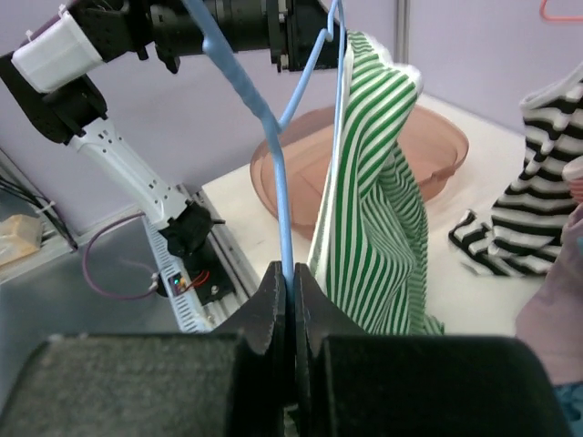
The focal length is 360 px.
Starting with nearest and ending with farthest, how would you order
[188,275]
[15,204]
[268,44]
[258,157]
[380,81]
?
[380,81] < [268,44] < [188,275] < [258,157] < [15,204]

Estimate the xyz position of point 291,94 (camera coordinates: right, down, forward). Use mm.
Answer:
(-9, -342, 949)

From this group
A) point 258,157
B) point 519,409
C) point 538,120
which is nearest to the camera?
point 519,409

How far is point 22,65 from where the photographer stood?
0.430 meters

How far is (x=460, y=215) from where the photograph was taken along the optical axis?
0.701 meters

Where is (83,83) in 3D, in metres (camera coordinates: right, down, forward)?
(-0.296, -0.194, 0.492)

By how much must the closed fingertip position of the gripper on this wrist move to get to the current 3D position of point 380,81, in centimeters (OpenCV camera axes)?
(6.2, -11.8, 10.0)

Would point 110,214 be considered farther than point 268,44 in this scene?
Yes

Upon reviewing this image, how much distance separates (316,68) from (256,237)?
45.5 cm

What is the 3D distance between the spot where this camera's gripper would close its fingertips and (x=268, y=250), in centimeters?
58.1

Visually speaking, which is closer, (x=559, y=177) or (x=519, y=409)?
(x=519, y=409)

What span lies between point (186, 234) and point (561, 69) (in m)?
0.790

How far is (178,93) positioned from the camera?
2.639 ft

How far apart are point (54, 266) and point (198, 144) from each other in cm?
43.7

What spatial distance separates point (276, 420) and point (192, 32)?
1.123 ft

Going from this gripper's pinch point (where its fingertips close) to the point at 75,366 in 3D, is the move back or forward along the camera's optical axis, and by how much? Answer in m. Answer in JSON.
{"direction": "back", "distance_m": 0.117}

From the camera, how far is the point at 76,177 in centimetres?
79.2

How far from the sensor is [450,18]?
0.859m

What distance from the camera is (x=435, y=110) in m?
0.982

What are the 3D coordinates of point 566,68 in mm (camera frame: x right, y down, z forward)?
(531, -302, 692)

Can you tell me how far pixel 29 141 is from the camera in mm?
707

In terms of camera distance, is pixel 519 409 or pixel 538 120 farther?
pixel 538 120

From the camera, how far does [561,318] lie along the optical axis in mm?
481

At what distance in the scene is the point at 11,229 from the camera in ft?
2.674

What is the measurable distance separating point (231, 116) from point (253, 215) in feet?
0.907

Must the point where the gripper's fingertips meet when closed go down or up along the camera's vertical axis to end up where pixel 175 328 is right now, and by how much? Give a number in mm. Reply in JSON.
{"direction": "down", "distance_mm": 170}

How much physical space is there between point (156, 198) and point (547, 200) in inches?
24.42
